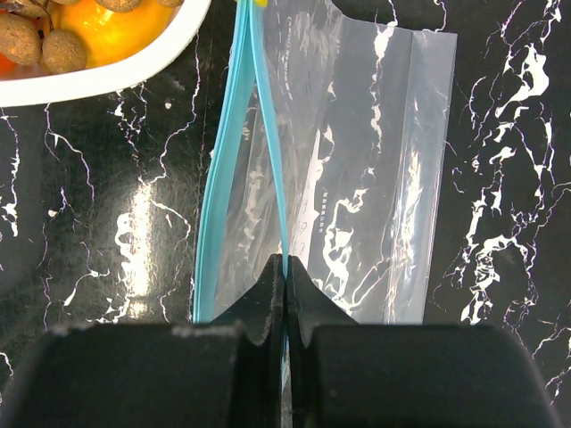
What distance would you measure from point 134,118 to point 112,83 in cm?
9.0

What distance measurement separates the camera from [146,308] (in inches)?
11.66

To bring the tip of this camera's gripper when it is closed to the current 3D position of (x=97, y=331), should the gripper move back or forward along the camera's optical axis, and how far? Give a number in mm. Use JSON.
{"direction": "back", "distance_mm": 115}

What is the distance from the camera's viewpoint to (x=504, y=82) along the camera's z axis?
0.900 feet

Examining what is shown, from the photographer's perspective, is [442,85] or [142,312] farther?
[142,312]

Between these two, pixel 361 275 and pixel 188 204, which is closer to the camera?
pixel 188 204

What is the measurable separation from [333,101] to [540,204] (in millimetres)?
202

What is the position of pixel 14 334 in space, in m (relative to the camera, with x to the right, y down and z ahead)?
(-0.233, 0.099, 0.294)

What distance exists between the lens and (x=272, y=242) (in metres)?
0.287

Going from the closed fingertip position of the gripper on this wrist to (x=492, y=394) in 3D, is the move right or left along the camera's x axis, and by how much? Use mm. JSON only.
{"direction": "right", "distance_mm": 19}

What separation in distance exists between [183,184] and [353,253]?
0.151 metres

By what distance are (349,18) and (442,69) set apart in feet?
0.272

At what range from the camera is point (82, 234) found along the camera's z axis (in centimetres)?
27.9

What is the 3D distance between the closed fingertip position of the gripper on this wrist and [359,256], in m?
0.162

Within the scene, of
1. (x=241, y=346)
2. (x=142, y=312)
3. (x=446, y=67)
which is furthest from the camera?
(x=142, y=312)

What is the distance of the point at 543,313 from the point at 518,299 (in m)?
0.031

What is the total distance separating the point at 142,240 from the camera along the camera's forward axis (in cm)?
28.3

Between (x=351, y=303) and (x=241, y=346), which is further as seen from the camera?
(x=351, y=303)

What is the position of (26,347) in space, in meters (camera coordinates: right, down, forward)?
(-0.226, 0.111, 0.297)

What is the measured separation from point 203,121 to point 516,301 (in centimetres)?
31.7

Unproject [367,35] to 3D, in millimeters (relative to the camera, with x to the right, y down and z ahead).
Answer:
(59, -137, 260)

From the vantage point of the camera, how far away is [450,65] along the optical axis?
10.58 inches

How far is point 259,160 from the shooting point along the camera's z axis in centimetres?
27.4

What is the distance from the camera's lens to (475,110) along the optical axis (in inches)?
10.93

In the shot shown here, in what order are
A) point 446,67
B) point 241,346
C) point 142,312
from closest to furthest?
point 241,346
point 446,67
point 142,312

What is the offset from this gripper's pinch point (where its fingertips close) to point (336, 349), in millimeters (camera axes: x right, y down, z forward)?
(6, -7, -116)

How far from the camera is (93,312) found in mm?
294
